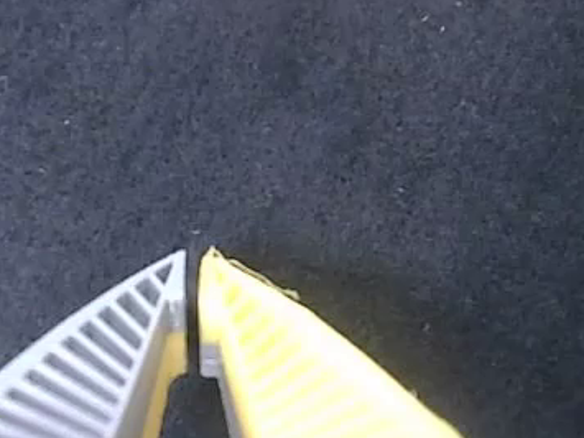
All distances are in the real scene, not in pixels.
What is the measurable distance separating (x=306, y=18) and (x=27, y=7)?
0.053m

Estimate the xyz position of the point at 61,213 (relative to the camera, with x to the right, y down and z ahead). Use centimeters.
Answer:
(-4.3, -0.1, 13.6)

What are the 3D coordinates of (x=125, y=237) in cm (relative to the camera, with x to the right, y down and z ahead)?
(-3.1, 0.4, 13.7)

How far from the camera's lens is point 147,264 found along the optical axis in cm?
13.7

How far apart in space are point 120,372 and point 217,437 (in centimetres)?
4.3

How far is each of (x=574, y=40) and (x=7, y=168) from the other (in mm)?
108

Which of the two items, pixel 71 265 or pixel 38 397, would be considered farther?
pixel 71 265

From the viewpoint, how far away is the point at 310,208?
139 millimetres

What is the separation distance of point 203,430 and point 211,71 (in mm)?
66

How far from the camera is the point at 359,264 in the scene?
0.458 feet

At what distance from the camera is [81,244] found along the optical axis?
0.137 metres

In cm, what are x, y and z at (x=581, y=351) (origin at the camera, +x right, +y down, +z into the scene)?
(5.2, 2.3, 14.2)

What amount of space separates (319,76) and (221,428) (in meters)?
0.067

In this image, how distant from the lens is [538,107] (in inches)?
5.56

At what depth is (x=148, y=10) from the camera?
0.448 ft

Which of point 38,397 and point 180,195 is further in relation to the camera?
point 180,195

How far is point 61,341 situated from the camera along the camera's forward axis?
0.341 feet

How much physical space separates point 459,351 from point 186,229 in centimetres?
5.4

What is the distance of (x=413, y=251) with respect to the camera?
140mm

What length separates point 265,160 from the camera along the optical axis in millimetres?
138
